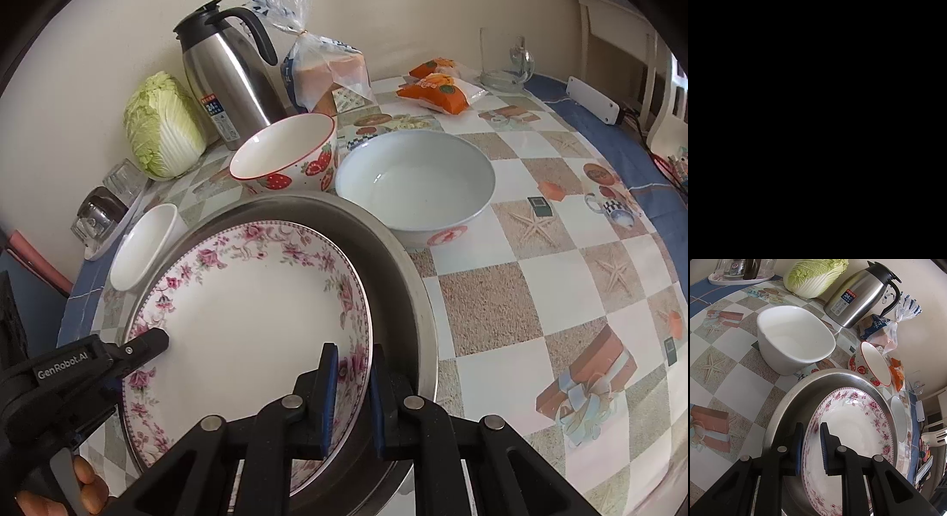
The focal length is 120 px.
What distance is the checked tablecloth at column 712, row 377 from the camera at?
Around 117 mm.
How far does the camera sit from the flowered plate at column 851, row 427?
Around 166 mm.
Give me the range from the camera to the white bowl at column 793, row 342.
Around 218 mm.
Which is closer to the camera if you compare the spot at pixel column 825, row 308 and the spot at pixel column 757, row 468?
The spot at pixel column 757, row 468.
